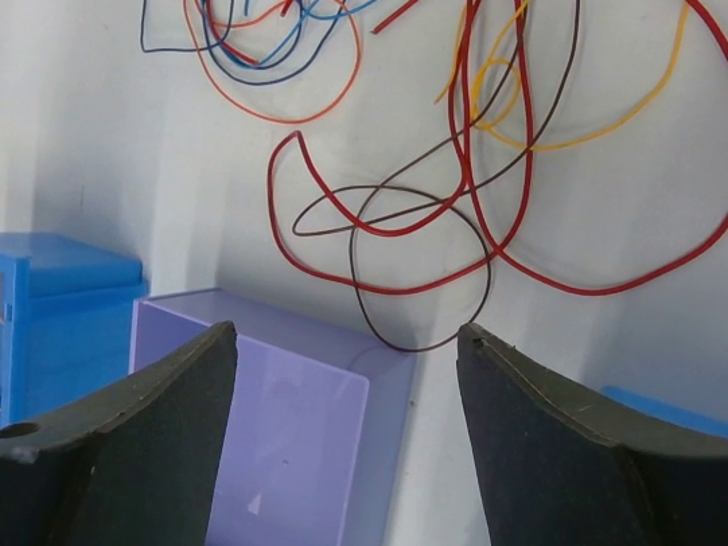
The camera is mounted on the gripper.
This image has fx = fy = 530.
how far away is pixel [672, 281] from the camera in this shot 26.2 cm
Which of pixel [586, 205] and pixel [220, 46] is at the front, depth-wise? pixel [586, 205]
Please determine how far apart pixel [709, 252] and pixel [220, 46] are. 33.1 cm
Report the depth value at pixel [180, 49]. 38.9 cm
